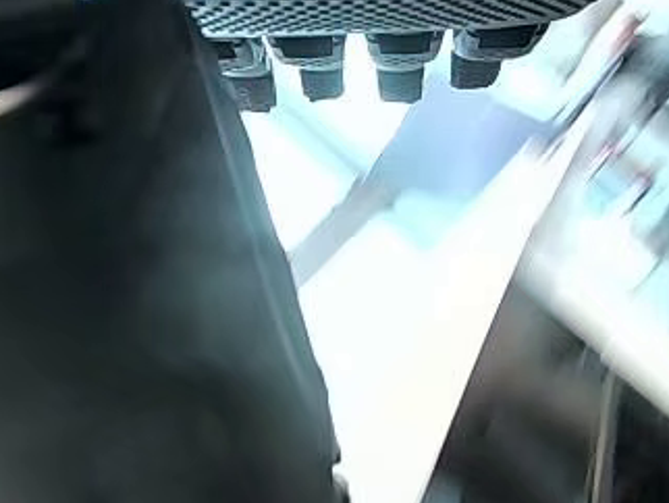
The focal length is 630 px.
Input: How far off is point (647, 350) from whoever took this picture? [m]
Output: Around 0.534 metres.
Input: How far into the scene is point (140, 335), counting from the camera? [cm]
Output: 5.7 centimetres from the camera.
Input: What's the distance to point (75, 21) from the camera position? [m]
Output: Maybe 0.050 metres.
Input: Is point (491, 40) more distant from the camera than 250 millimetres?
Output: No
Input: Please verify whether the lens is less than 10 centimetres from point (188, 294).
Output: Yes
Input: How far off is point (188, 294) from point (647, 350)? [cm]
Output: They're about 55.7 centimetres apart.
